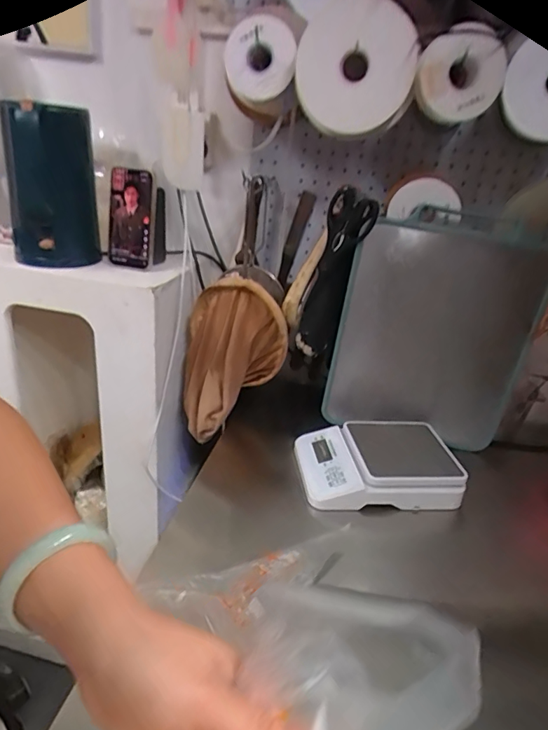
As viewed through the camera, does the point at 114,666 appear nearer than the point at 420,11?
Yes

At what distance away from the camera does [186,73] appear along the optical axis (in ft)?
2.436

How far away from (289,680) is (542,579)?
2.623ft

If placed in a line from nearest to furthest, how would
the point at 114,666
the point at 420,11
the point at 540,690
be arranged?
the point at 114,666 < the point at 420,11 < the point at 540,690

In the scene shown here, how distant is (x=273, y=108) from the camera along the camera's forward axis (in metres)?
0.802

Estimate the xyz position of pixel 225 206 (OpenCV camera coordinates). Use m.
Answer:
(-0.095, -0.315, 0.972)

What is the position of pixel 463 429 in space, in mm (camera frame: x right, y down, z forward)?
(332, 114, 858)

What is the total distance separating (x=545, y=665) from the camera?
85.7 cm

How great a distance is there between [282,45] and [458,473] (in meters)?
0.664

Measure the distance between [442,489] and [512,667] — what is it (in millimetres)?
475

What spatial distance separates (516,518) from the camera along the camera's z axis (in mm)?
847

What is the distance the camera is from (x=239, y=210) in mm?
956

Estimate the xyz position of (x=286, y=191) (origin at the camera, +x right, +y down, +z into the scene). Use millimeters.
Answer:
(24, -326, 921)

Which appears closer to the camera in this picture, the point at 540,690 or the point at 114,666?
the point at 114,666

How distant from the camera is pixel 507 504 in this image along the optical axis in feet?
2.816

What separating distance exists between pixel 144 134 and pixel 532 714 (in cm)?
128.2

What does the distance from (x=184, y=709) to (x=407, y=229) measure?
66.5cm

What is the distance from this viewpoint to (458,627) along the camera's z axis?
0.664 feet

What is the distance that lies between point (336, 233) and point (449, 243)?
0.555 ft

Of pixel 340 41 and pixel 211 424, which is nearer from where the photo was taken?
pixel 340 41

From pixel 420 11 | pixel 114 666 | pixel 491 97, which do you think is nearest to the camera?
pixel 114 666

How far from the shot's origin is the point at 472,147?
2.889 ft

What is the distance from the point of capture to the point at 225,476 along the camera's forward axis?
0.984 m
